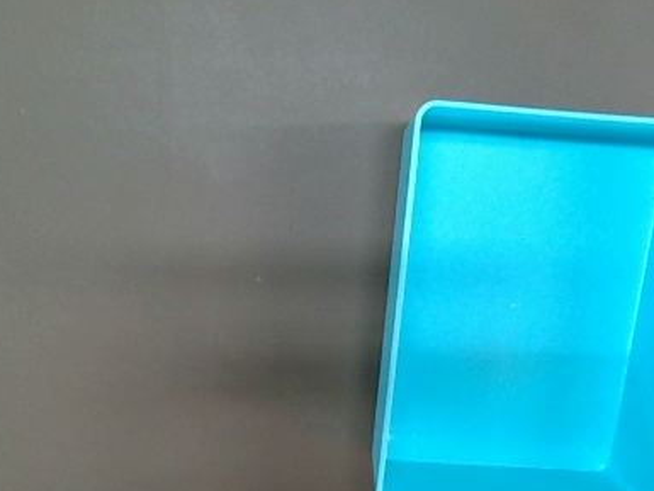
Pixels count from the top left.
Please report the distance between the lens and the point at x=213, y=128.
Options: 541 millimetres | 874 millimetres | 335 millimetres | 1410 millimetres
=> 541 millimetres
please estimate depth for the point at x=287, y=330
Options: 1152 millimetres | 808 millimetres | 567 millimetres | 398 millimetres
=> 567 millimetres
Measure the point at x=287, y=330 to the point at x=539, y=403, straight line.
Options: 235 millimetres | 153 millimetres | 64 millimetres | 99 millimetres
=> 235 millimetres
Under 300 millimetres from the camera, the point at x=539, y=403?
Options: Yes | No
=> No
Estimate the distance between the camera and the point at x=199, y=405.
Options: 1034 millimetres | 573 millimetres
=> 573 millimetres
Find the depth of the point at x=225, y=56.
Options: 266 millimetres | 535 millimetres
=> 535 millimetres
Give an estimate of the distance between the point at x=564, y=90 and the point at x=225, y=56.
Options: 277 millimetres | 138 millimetres | 195 millimetres
=> 277 millimetres
The point at x=213, y=128 to the point at x=199, y=405, how far?
Options: 52 millimetres | 240 millimetres | 112 millimetres
=> 240 millimetres
